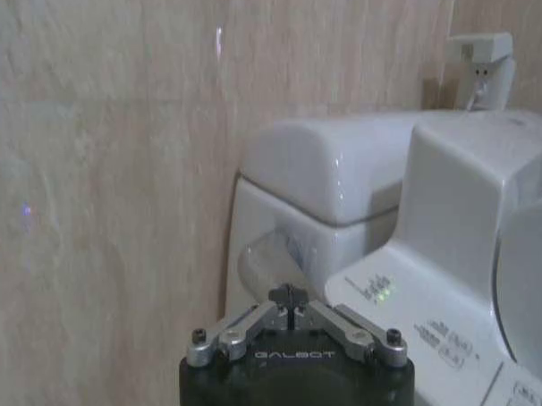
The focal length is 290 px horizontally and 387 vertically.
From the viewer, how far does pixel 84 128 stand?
266mm

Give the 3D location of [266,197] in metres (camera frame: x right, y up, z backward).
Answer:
(-0.006, 0.004, -0.316)

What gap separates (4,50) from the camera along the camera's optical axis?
0.226 meters

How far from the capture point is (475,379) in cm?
14.2

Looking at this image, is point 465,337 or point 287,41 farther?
point 287,41

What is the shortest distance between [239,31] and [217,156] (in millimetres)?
116

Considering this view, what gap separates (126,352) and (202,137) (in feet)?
0.647

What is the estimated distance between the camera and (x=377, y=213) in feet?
0.927

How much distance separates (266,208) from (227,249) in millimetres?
99

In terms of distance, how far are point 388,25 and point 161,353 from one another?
0.577 m

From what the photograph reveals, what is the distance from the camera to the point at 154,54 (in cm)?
29.6

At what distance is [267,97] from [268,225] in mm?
154

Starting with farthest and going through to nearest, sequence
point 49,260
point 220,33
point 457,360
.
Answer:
1. point 220,33
2. point 49,260
3. point 457,360

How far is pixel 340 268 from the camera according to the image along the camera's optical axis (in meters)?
0.257

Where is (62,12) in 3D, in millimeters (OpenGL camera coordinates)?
(-174, 119, -244)

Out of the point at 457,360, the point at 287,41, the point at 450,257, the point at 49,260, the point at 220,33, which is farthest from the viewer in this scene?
the point at 287,41

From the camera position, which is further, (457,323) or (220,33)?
(220,33)

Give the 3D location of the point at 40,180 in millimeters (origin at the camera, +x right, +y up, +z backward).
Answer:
(-197, 15, -250)

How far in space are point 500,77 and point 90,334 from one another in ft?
2.760

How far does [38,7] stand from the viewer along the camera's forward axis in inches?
9.26

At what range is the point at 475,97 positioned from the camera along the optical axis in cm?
67.4

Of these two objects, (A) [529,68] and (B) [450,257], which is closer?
(B) [450,257]

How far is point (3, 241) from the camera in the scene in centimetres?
23.9
